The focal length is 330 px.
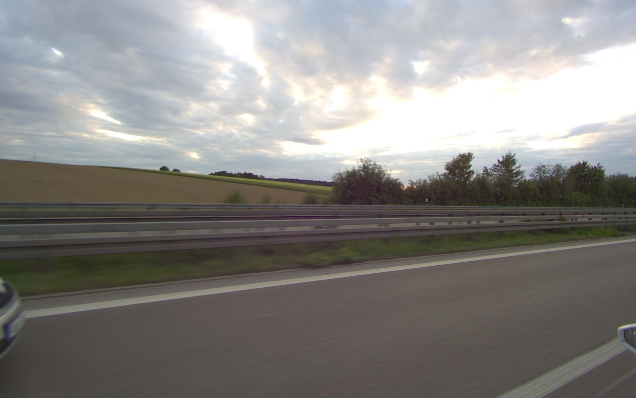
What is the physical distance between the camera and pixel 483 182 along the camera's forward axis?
44112 mm

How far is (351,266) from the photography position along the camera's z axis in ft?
23.7

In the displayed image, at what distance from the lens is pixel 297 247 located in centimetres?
840

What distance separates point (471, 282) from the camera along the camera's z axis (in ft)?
19.6

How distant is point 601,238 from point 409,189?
2422 centimetres

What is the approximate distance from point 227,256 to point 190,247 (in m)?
0.86

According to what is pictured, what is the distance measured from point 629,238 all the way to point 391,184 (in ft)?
76.9

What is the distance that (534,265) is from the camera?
25.1 ft

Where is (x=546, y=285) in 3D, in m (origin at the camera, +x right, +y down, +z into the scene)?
(4.09, 1.45, 5.92)

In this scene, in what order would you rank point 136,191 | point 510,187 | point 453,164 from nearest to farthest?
point 453,164
point 510,187
point 136,191

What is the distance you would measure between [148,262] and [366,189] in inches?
1123

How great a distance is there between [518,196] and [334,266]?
50939 mm

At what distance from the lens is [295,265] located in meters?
6.93

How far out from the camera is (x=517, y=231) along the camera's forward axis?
13605 millimetres

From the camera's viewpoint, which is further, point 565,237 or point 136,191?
point 136,191

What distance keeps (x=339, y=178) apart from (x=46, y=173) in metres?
79.7

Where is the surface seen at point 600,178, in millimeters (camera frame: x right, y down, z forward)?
(53582, -4165, 62377)

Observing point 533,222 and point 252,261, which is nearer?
point 252,261

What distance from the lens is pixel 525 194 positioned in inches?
1967

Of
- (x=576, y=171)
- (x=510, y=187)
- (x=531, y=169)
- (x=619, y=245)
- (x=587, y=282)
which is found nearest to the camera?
(x=587, y=282)

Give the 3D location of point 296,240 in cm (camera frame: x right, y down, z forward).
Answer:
(-56, 90, 786)

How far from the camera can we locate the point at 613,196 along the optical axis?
229 ft

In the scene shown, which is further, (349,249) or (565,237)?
(565,237)
